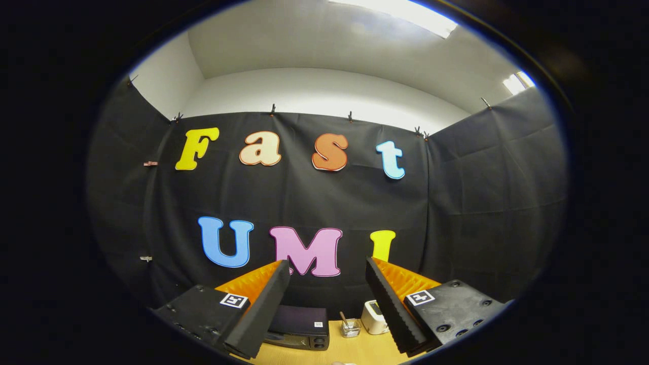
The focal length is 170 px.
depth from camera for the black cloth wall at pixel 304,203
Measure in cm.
82.2 centimetres
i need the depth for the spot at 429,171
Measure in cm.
106.5 centimetres
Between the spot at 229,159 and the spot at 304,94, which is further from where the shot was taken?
The spot at 304,94
